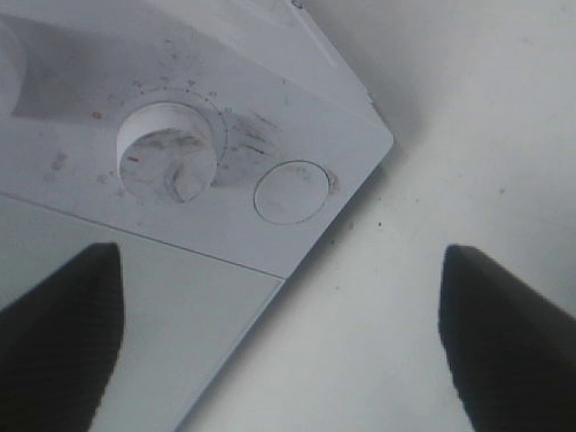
Q1. How far must I push the gripper forward so the fingertips line up with the round button located at (294, 191)? Round it.
A1. The forward offset of the round button located at (294, 191) from the gripper's fingertips along the approach axis is 13 cm.

